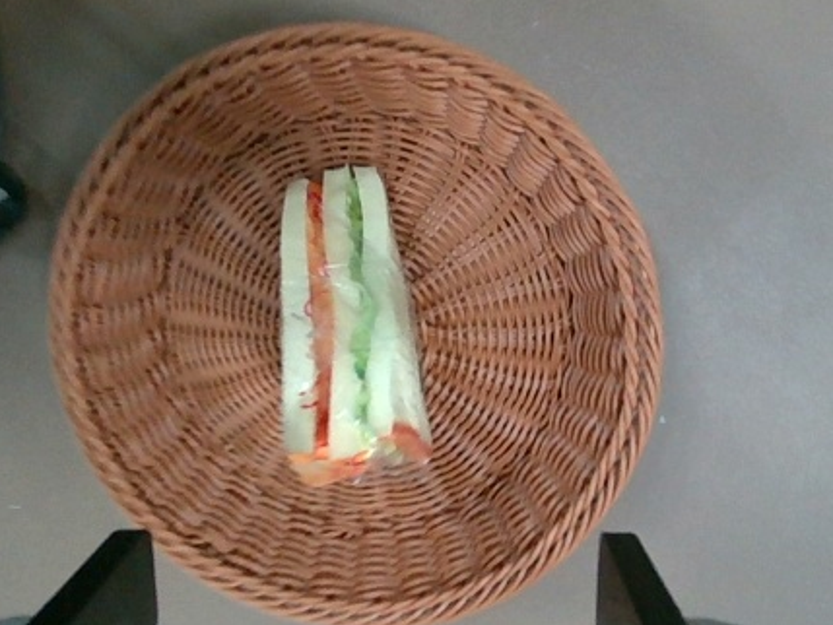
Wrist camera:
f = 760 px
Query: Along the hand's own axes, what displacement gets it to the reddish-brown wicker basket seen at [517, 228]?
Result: right 5.3 cm; up 5.3 cm; forward 22.3 cm
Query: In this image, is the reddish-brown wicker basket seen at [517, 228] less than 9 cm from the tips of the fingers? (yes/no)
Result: no
